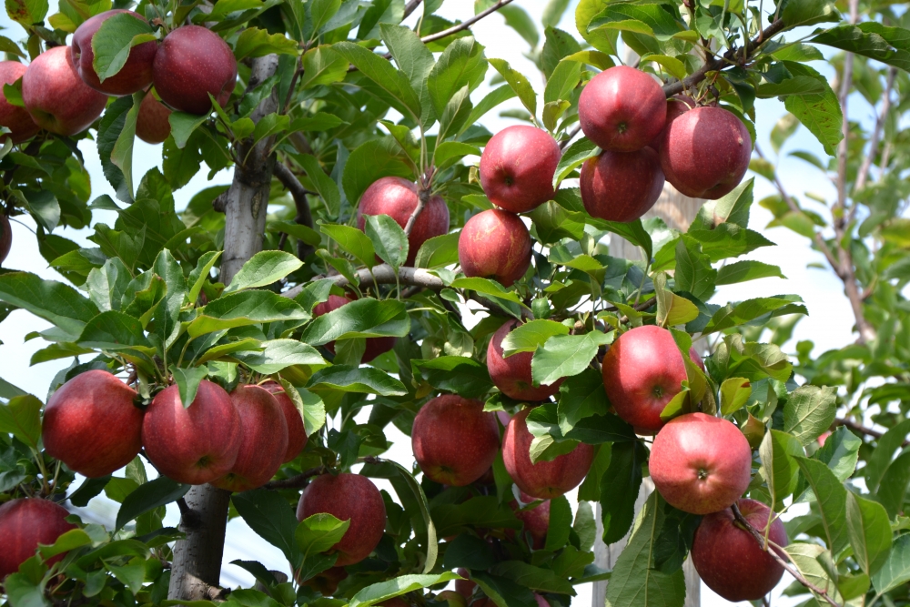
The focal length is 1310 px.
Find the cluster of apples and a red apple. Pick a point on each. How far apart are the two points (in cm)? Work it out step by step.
Cluster of apples: at (694, 464), depth ≈ 87.2 cm
Red apple: at (256, 440), depth ≈ 93.8 cm
Gap in the image plane ≈ 30.2 cm
Depth gap = 93.8 - 87.2 = 6.6 cm
Straight-line distance = √(gap in the image plane² + depth gap²) = √(30.2² + 6.6²) = 30.9 cm
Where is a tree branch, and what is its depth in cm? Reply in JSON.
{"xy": [298, 202], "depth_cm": 123.9}
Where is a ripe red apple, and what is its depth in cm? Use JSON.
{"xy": [93, 424], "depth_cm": 89.2}
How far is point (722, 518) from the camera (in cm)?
92.7
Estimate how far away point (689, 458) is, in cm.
87.4
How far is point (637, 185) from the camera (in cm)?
98.2
